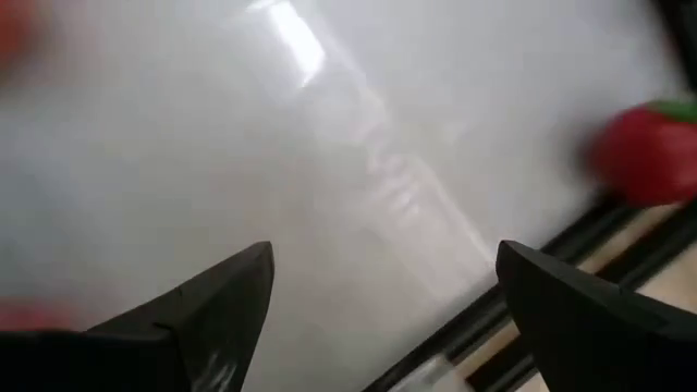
[request] Which way is the red pepper at x=645, y=147 from the fingertips, left or right, and how far? Answer in a sentence.
[reply] The left-right offset of the red pepper at x=645, y=147 with respect to the end effector is 6.5 inches to the right.
[request] Please tell me the depth of the red pepper at x=645, y=147 as seen from the camera. Answer in a sentence.
[reply] The estimated depth of the red pepper at x=645, y=147 from the camera is 8.3 inches.
[request] wrist view, fingers at the red pepper at x=645, y=147, up or down? Answer in a sentence.
[reply] In this camera frame, the fingers aim at the red pepper at x=645, y=147 once they move up.
